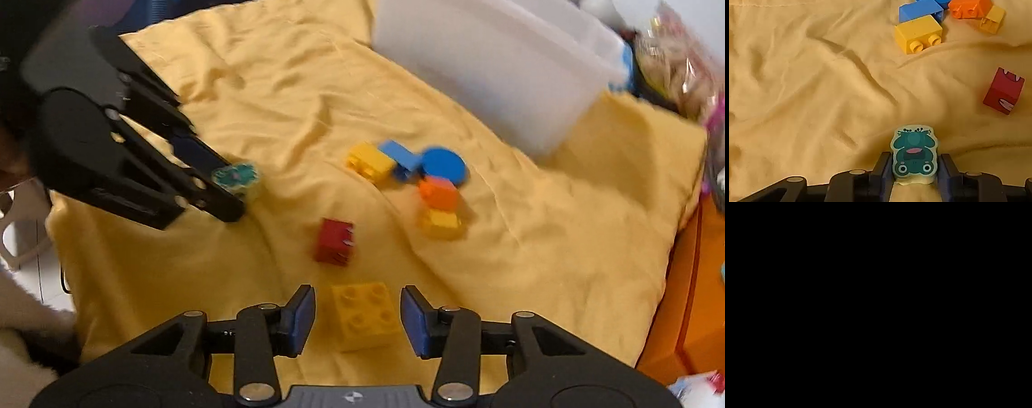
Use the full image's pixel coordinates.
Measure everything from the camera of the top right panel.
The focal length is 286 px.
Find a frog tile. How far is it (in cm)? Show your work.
Location: (913, 156)
Endpoints: (914, 125), (914, 183)
Size in the image = 183 - 125 = 58 px
True size ≈ 2.9 cm
Distance from the camera = focal length × true size / size in the image = 286 × 2.9 / 58 = 14.3 cm
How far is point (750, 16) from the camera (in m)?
0.210
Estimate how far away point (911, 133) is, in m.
0.144
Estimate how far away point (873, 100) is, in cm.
17.9
